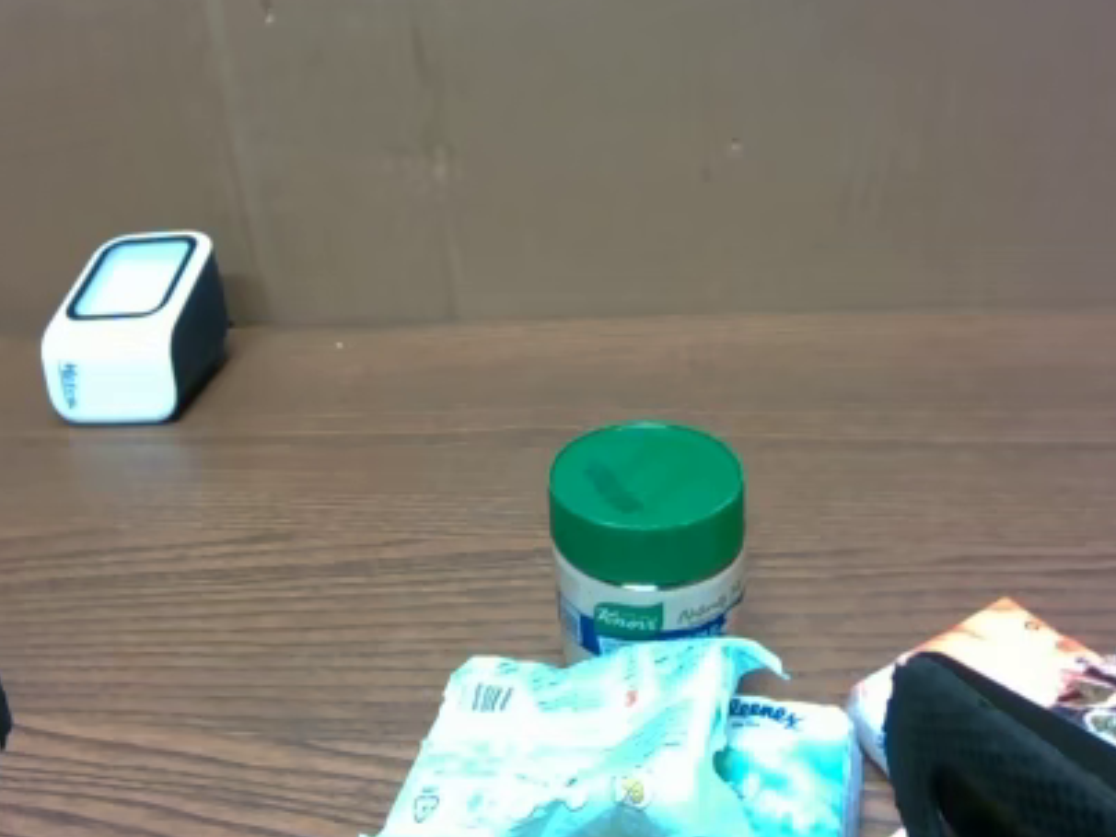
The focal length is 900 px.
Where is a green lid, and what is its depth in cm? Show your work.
Position in the image: (647, 479)
Endpoints: (551, 504), (741, 504)
Size in the image = 741 − 551 = 190 px
Actual size ≈ 6.0 cm
Depth = focal length × actual size ÷ size in the image = 900 × 6.0 ÷ 190 = 28.4 cm
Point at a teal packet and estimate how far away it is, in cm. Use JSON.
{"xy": [788, 766], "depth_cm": 25.6}
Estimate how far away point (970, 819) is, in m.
0.081
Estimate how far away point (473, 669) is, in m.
0.319
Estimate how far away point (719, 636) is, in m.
0.294
